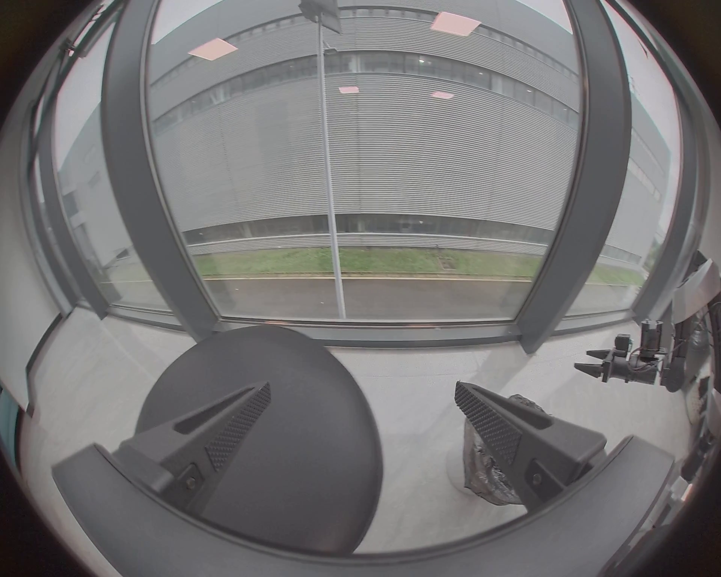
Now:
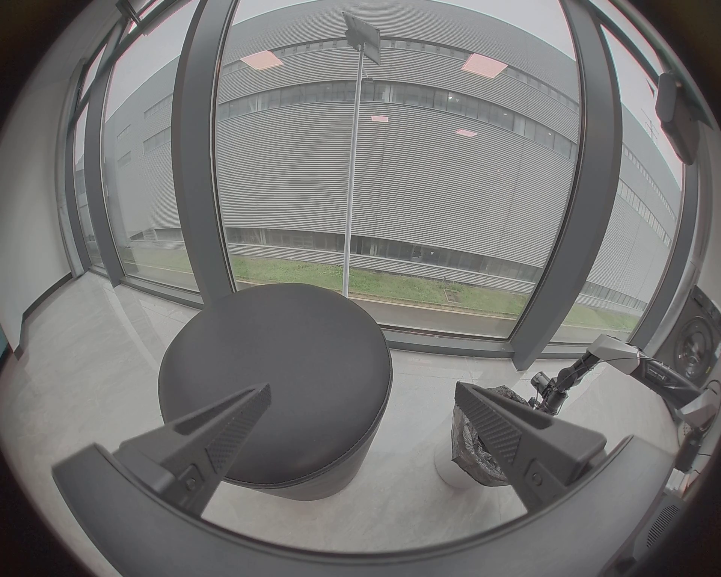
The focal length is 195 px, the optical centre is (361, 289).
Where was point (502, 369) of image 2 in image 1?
[510, 354]
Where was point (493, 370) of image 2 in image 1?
[500, 356]
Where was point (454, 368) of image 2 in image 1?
[460, 361]
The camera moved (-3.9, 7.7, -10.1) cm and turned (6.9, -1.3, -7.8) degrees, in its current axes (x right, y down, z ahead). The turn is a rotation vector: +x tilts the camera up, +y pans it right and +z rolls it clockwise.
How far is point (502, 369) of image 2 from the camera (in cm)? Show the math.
Match in image 1: (510, 354)
Lens distortion: too large to triangulate
Depth ≈ 71.7 cm
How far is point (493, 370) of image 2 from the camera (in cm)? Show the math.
Match in image 1: (500, 356)
Lens distortion: too large to triangulate
Depth ≈ 71.3 cm
